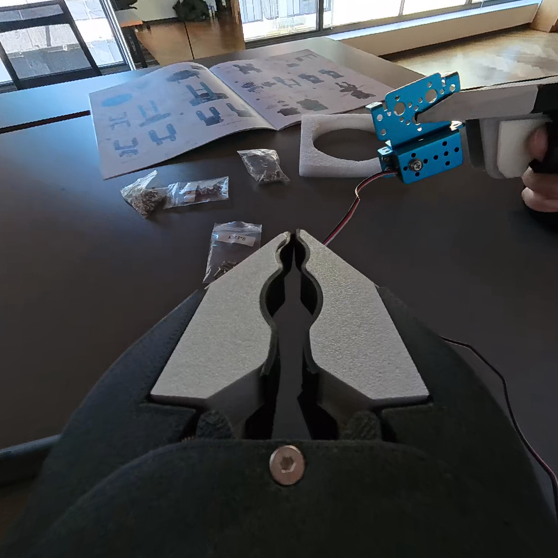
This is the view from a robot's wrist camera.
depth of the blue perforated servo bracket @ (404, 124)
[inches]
Around 7.7 inches.

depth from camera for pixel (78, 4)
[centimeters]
Around 242.7 centimeters.

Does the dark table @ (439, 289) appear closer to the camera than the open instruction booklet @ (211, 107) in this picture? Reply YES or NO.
YES.

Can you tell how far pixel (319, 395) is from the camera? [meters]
Around 0.075 meters.

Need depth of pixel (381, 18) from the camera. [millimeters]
Around 3466 millimeters.

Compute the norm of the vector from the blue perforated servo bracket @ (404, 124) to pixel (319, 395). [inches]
Around 7.9 inches.

